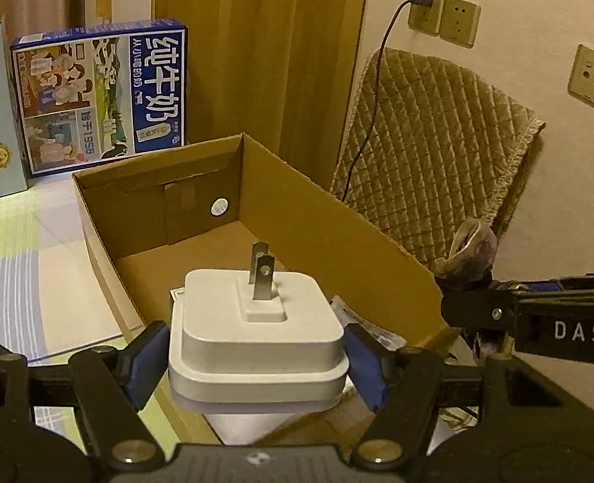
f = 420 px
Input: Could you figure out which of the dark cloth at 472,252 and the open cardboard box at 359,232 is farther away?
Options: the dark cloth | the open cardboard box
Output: the open cardboard box
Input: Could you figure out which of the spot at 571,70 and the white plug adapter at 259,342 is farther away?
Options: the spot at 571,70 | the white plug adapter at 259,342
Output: the spot at 571,70
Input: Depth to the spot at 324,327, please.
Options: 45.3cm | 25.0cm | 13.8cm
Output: 13.8cm
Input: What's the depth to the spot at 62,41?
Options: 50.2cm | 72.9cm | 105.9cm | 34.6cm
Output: 50.2cm
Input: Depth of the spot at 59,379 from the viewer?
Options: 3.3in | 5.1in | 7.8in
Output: 3.3in
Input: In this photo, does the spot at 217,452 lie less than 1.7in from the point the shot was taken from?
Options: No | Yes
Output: No
